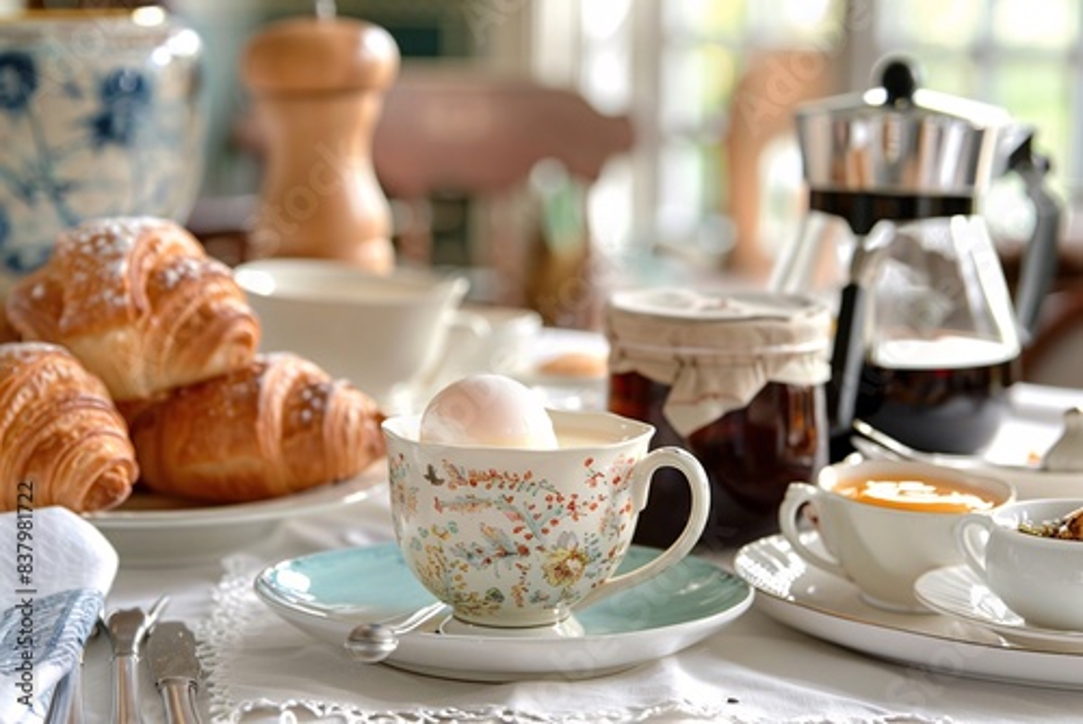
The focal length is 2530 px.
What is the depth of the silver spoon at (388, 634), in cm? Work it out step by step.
Opposite edges: (344, 642), (445, 611)
Physical size across the line of sight: about 3.6 cm
Apparent size = sqrt((445 - 344)^2 + (642 - 611)^2) = 106 px
Depth = focal length * physical size / apparent size = 2530 * 3.6 / 106 = 85.9 cm
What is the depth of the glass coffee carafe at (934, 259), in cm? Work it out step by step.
Opposite edges: (904, 58), (904, 443)
Physical size across the line of sight: about 17.4 cm
Apparent size = 443 - 58 = 385 px
Depth = focal length * physical size / apparent size = 2530 * 17.4 / 385 = 114.3 cm
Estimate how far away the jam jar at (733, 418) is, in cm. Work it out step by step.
Opposite edges: (718, 291), (718, 547)
Physical size across the line of sight: about 10.3 cm
Apparent size = 547 - 291 = 256 px
Depth = focal length * physical size / apparent size = 2530 * 10.3 / 256 = 101.8 cm
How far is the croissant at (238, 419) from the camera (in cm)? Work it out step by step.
Opposite edges: (140, 478), (384, 415)
Physical size across the line of sight: about 10.4 cm
Apparent size = sqrt((384 - 140)^2 + (478 - 415)^2) = 252 px
Depth = focal length * physical size / apparent size = 2530 * 10.4 / 252 = 104.4 cm
